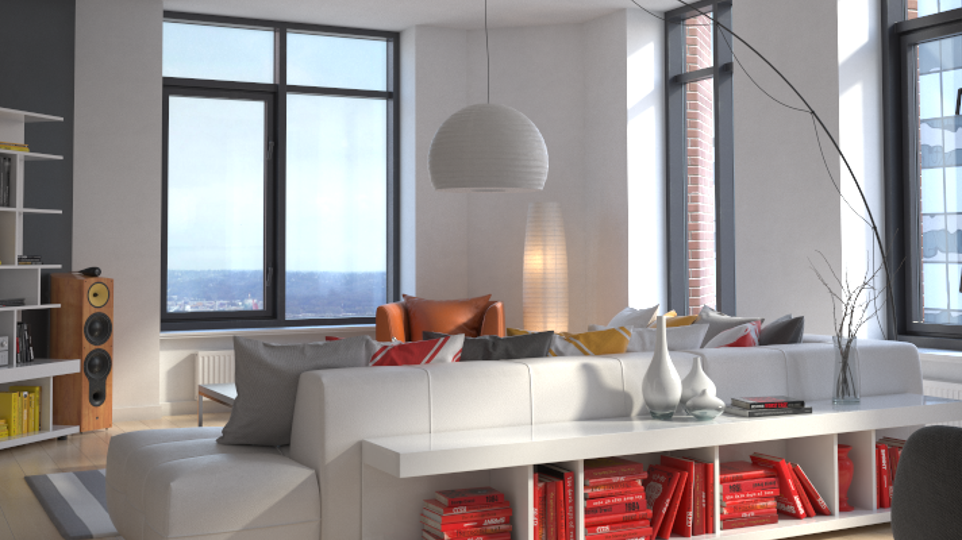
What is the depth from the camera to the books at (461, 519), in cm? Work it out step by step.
Edges: (422, 520), (511, 517)
Real span across the view ≈ 31.3 cm
Apparent span = √((511 − 422)² + (520 − 517)²) = 89 px
Focal length ≈ 1200 px
Distance = focal length × real span / apparent span = 1200 × 31.3 / 89 = 422.0 cm
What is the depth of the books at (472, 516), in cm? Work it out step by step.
Edges: (422, 515), (511, 512)
Real span across the view ≈ 31.4 cm
Apparent span = √((511 − 422)² + (515 − 512)²) = 89 px
Distance = focal length × real span / apparent span = 1200 × 31.4 / 89 = 423.4 cm
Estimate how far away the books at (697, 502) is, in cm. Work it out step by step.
Edges: (700, 461), (696, 535)
Real span across the view ≈ 28.7 cm
Apparent span = √((700 − 696)² + (535 − 461)²) = 74 px
Distance = focal length × real span / apparent span = 1200 × 28.7 / 74 = 465.4 cm
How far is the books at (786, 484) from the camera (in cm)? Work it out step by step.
Edges: (764, 454), (799, 519)
Real span across the view ≈ 29.6 cm
Apparent span = √((799 − 764)² + (519 − 454)²) = 74 px
Distance = focal length × real span / apparent span = 1200 × 29.6 / 74 = 480.0 cm
